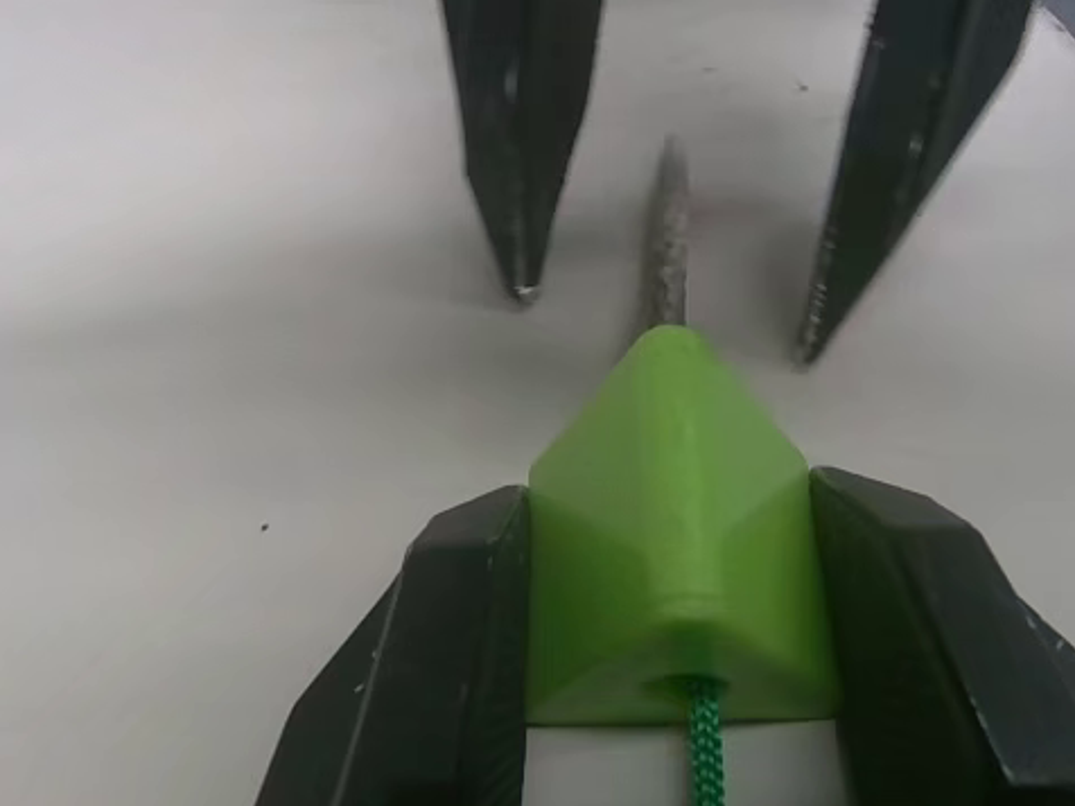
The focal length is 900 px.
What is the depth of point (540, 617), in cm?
8.5
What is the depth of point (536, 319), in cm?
12.2
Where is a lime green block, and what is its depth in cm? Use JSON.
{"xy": [674, 558], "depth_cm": 7.3}
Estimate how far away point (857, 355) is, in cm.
11.7
